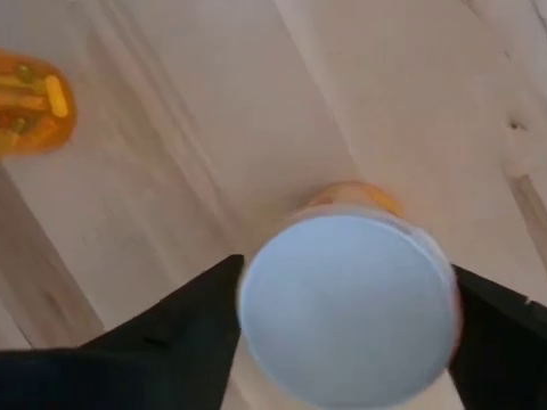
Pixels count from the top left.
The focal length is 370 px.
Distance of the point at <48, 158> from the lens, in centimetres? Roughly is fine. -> It's roughly 16 cm from the lens.
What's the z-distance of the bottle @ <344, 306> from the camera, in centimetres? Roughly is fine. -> It's about 7 cm away.
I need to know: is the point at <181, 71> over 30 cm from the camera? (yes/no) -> no
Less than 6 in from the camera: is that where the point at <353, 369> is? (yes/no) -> yes
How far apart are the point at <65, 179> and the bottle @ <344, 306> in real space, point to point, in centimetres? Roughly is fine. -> Close to 14 cm.
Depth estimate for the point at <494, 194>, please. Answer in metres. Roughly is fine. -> About 0.12 m from the camera.
